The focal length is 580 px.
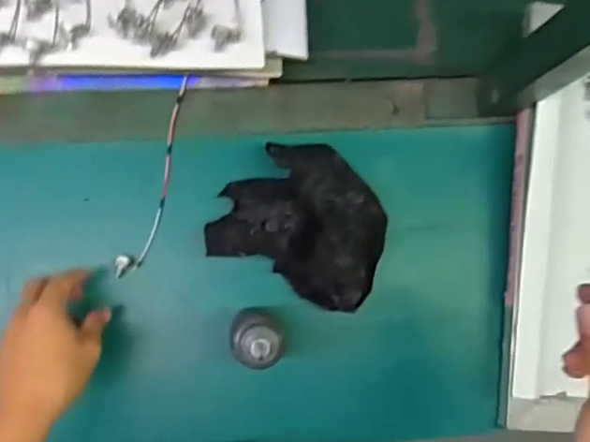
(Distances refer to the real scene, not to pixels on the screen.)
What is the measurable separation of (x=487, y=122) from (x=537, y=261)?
6.11 inches

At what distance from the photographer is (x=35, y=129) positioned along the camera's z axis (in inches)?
22.89

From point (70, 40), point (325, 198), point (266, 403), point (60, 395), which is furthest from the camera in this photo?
point (266, 403)

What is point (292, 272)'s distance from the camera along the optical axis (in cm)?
54.5

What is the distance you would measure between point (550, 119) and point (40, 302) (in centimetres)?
47.6

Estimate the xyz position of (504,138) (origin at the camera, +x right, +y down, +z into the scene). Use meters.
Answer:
(0.214, -0.085, 0.596)

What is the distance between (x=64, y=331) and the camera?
0.44m

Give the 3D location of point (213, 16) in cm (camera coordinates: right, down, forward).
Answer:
(-6.9, -17.3, 49.4)

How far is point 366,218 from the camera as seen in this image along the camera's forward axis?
21.49 inches

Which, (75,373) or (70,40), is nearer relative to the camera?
(75,373)

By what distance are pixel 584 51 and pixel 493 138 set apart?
7.42 inches

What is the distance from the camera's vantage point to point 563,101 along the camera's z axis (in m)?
0.56

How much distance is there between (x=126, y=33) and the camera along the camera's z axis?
0.48 meters

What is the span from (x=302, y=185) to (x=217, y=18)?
16.0 cm

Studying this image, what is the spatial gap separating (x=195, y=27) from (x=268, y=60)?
3.06 inches

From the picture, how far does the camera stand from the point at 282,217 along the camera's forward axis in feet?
1.71

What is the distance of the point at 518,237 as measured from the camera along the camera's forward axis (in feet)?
1.83

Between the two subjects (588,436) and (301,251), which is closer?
(588,436)

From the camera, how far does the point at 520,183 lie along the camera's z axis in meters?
0.57

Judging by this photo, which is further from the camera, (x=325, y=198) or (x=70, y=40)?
(x=325, y=198)

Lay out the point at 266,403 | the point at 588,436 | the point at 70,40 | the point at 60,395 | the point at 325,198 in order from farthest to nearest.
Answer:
the point at 266,403
the point at 325,198
the point at 70,40
the point at 60,395
the point at 588,436

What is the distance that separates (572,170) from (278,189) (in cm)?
28.9

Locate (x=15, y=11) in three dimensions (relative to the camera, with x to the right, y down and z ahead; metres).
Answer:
(-0.225, -0.168, 0.469)
